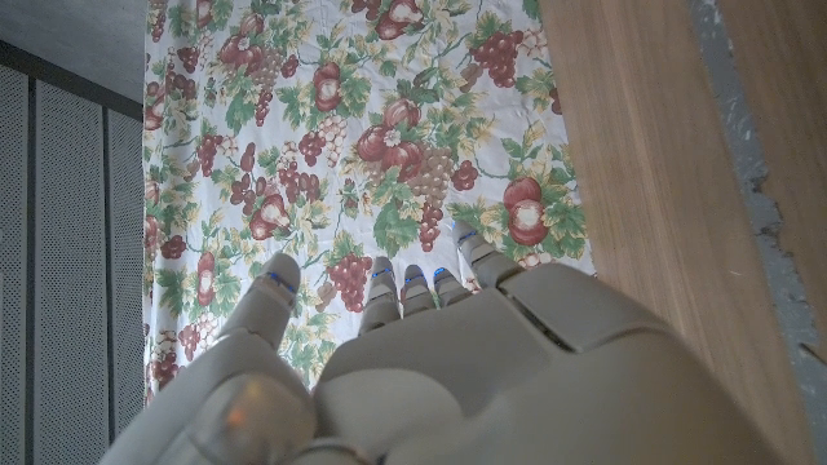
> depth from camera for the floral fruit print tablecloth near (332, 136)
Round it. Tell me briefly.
54 centimetres, roughly.
